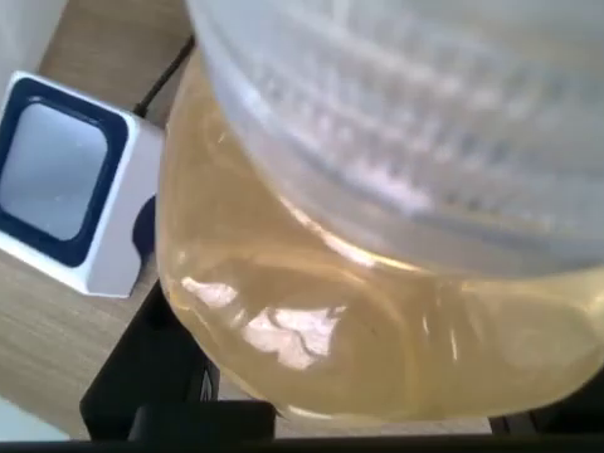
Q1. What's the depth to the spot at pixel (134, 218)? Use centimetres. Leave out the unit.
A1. 23.6

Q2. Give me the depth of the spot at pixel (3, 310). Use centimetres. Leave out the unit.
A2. 29.4

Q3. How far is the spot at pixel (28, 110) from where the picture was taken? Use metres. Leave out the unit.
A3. 0.235

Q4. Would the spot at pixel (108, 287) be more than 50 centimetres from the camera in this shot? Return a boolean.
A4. False

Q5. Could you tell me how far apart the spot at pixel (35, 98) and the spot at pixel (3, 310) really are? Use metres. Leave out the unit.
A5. 0.161

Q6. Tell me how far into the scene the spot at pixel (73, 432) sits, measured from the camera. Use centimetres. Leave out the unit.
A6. 26.9

